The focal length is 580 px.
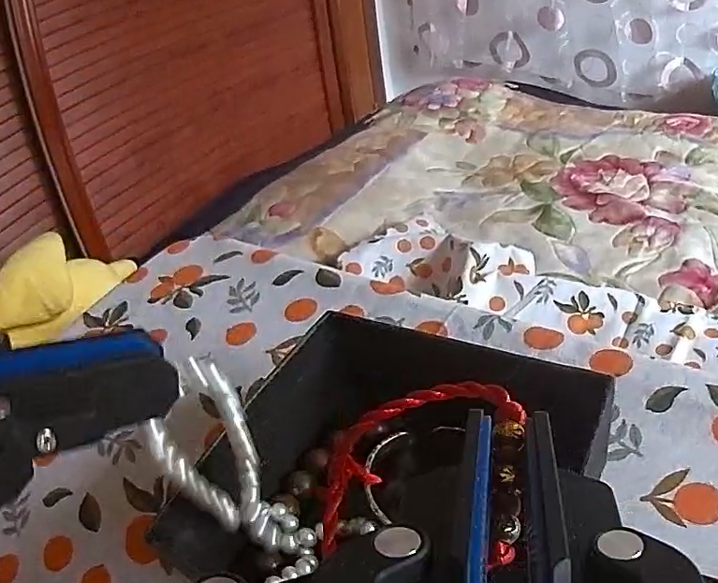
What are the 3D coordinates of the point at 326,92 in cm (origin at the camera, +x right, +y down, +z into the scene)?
(-9.3, -46.8, 132.1)

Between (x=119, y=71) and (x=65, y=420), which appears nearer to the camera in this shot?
(x=65, y=420)

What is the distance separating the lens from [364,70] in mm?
2182

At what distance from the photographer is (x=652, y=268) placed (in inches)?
29.23

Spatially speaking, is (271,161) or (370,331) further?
(271,161)

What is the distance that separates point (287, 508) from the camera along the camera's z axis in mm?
223

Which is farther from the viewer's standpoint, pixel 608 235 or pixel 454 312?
pixel 608 235

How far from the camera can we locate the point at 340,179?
1045 millimetres

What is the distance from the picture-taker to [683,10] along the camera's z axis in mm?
1506

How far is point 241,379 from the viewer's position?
0.318m

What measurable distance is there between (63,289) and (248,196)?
1.503ft

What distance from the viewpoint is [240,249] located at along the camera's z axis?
16.91 inches

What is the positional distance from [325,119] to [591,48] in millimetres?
1067

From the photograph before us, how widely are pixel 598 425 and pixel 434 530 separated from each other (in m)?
0.111

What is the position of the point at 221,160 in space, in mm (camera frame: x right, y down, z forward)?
(-285, -257, 1123)

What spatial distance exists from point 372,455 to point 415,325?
106 millimetres

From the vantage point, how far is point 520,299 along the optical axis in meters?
0.693

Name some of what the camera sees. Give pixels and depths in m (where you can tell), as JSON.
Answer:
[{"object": "floral quilt", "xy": [652, 189], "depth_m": 0.926}, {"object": "black jewelry tray", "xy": [583, 396], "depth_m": 0.191}, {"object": "red braided cord", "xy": [406, 405]}, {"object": "pearl necklace", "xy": [229, 479]}]
